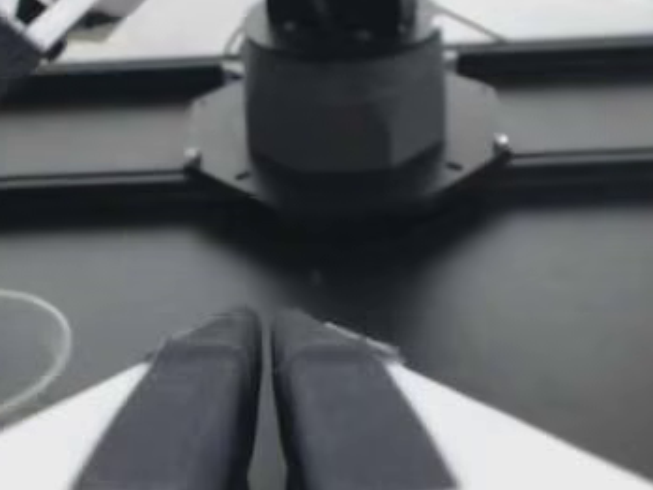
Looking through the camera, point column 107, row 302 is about 629 mm away.
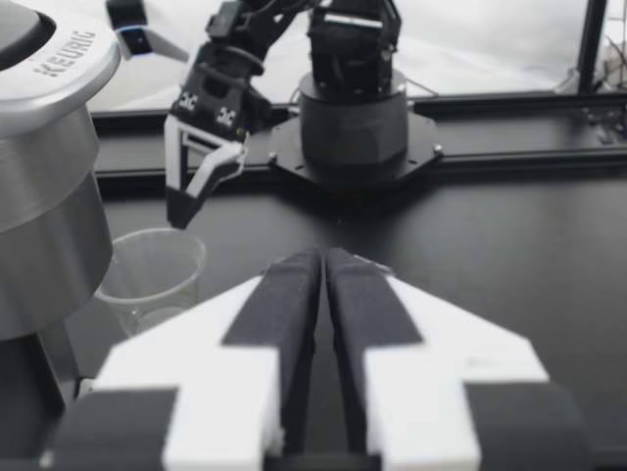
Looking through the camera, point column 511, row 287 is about 535 mm away.
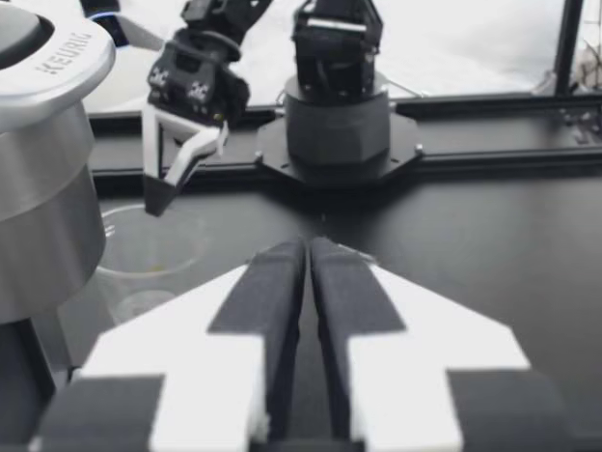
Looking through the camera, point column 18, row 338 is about 387 mm away.
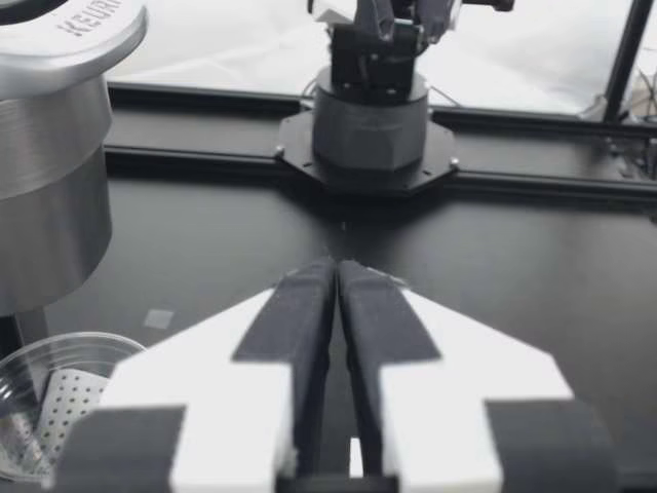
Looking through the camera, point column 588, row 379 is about 486 mm away.
